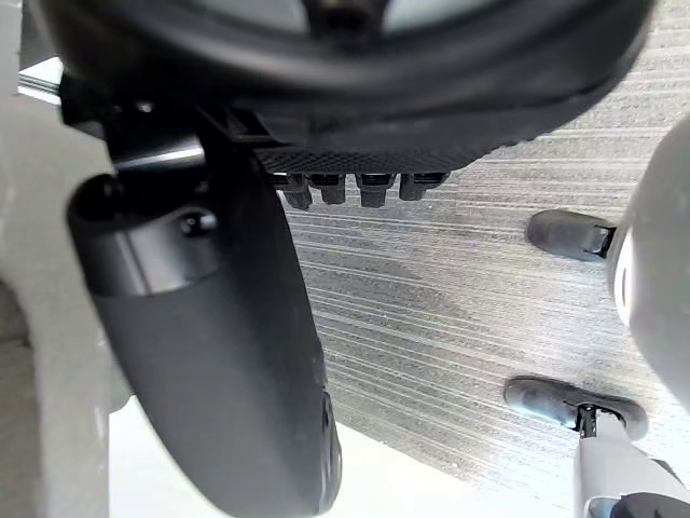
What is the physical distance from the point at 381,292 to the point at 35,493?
0.582 meters

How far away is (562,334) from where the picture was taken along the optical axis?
53.2 centimetres

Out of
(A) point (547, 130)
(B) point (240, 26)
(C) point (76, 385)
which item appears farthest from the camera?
(C) point (76, 385)

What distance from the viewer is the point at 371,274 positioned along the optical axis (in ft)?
2.226

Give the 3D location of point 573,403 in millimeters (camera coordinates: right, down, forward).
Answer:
(345, 214, 498)

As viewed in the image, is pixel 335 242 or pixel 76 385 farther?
pixel 335 242

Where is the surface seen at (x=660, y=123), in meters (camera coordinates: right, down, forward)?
(0.442, -0.199, 0.450)

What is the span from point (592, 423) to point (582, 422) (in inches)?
0.65

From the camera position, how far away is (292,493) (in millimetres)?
71

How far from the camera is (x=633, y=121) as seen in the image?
464 millimetres

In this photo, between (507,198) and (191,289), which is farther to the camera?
(507,198)

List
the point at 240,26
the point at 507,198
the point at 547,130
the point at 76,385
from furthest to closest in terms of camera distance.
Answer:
the point at 507,198
the point at 76,385
the point at 547,130
the point at 240,26

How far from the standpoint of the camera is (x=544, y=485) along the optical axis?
1.856ft

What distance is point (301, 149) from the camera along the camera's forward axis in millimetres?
69

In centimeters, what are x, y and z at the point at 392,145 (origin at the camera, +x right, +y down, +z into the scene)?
(0.9, -2.4, 6.7)

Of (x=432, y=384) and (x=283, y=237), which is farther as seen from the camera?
(x=432, y=384)

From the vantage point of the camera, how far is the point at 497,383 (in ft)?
1.921

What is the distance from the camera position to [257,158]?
0.068 meters

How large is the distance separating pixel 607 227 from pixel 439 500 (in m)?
0.530

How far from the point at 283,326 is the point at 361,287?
63.3cm

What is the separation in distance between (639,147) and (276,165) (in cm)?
60.0

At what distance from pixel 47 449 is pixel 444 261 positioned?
0.567 metres

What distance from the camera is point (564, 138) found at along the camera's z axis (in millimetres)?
502
